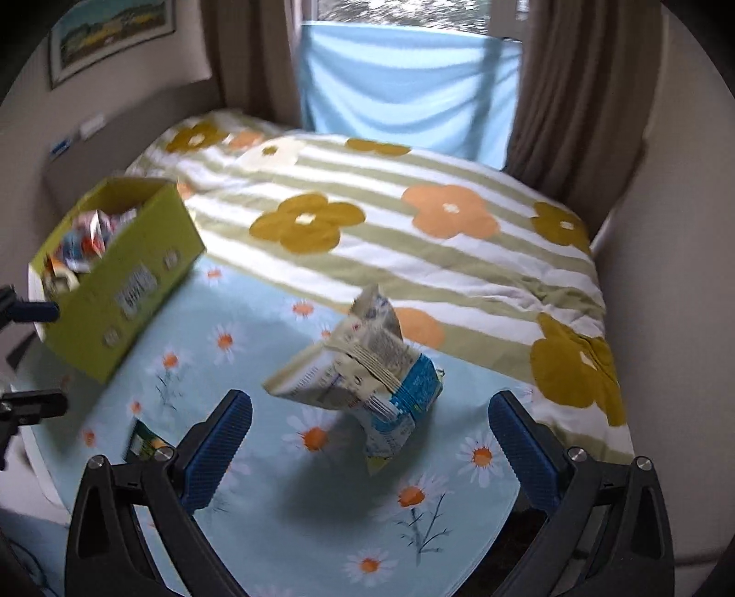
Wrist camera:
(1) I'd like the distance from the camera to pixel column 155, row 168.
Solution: 82.4 centimeters
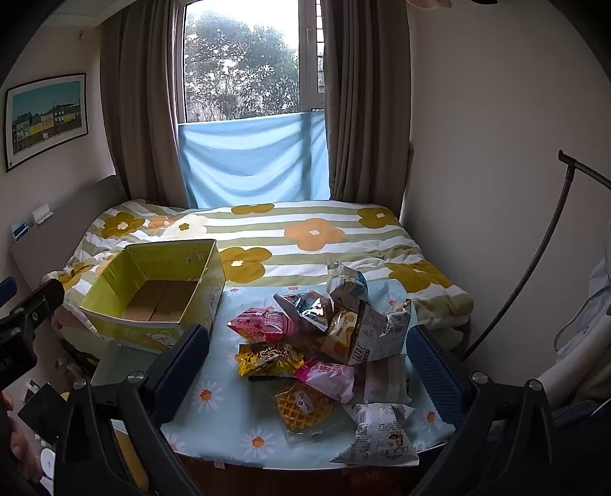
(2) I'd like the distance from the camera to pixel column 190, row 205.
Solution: 165.9 centimeters
